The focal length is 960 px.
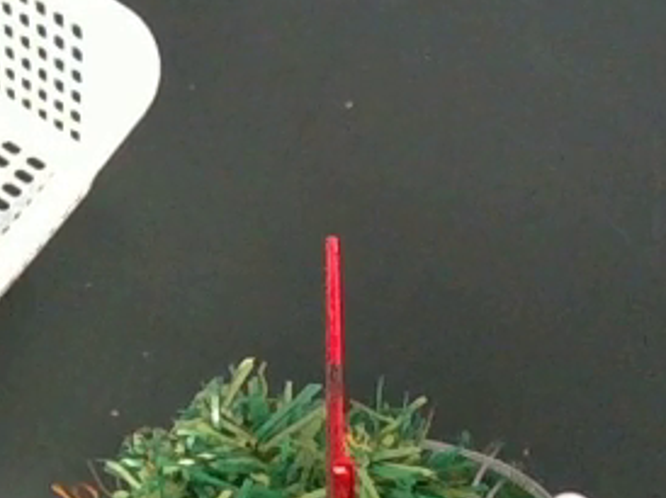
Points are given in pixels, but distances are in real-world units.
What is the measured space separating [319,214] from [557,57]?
0.172 metres

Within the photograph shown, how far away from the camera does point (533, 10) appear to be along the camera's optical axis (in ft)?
1.848

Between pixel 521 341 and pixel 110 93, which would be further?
pixel 521 341

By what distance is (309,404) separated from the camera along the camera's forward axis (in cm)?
24.2

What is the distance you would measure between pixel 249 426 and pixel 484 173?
1.025 feet

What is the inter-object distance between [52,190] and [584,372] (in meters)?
0.272

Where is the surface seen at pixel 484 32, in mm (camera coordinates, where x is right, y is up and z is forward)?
(87, 124, 553)

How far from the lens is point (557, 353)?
0.480m

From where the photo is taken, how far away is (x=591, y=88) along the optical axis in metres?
0.545

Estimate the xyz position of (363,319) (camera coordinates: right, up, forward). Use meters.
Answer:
(0.015, -0.036, 0.476)

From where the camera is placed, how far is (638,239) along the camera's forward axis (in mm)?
510

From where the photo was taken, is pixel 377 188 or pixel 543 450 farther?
pixel 377 188

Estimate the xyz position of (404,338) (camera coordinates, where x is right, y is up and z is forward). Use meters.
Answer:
(0.036, -0.045, 0.474)

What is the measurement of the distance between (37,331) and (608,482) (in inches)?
11.24

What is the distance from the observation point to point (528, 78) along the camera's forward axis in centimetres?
54.4

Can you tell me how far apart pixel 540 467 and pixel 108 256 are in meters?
0.236

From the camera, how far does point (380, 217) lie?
0.500 metres

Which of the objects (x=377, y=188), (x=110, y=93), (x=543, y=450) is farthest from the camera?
(x=377, y=188)

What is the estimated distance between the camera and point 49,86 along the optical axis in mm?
459

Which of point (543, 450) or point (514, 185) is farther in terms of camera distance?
point (514, 185)

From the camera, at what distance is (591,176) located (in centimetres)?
52.2

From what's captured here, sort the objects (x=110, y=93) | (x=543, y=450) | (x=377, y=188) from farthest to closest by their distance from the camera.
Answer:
1. (x=377, y=188)
2. (x=543, y=450)
3. (x=110, y=93)

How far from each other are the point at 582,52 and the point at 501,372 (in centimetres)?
20.2
